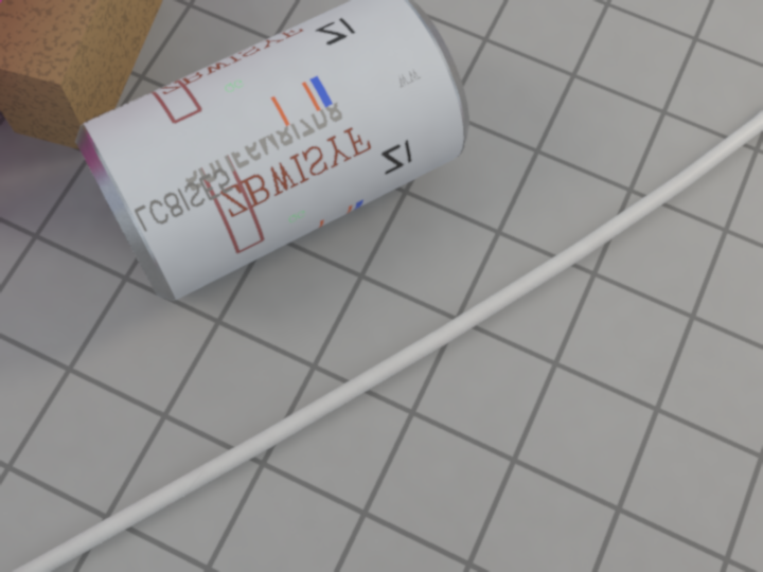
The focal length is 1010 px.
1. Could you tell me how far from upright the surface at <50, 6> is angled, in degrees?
90
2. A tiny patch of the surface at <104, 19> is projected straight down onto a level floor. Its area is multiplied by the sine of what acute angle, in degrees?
0
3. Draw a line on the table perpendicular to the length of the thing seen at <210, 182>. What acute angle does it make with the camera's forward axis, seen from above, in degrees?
30
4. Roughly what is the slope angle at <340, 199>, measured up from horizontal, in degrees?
82
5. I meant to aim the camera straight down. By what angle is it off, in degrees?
22
